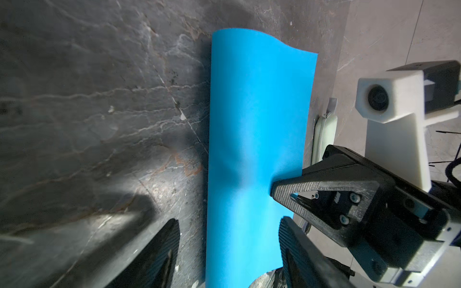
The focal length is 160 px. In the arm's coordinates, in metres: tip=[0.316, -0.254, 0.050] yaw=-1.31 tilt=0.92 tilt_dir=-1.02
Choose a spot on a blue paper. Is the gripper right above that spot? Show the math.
Blue paper: at (261, 71)
Going straight down, the gripper lands at: (187, 204)
Offset right in the image ≈ 0.035 m
Offset up in the image ≈ 0.085 m
Image right, in the arm's axes = (cos(yaw), sin(yaw)) = (cos(-1.31), sin(-1.31)) = (0.258, -0.966)
Image up, in the arm's axes = (-sin(yaw), cos(yaw)) = (0.966, 0.258)
Move = offset right × image right + offset up × image up = 0.035 × (0.258, -0.966) + 0.085 × (0.966, 0.258) = (0.091, -0.012) m
New position = tip + move = (0.316, -0.254) + (0.091, -0.012) = (0.407, -0.266) m
Length of the move = √(0.091² + (-0.012)²) = 0.092 m
Lined up (within 0.02 m)? 0.092 ≥ 0.02, so no
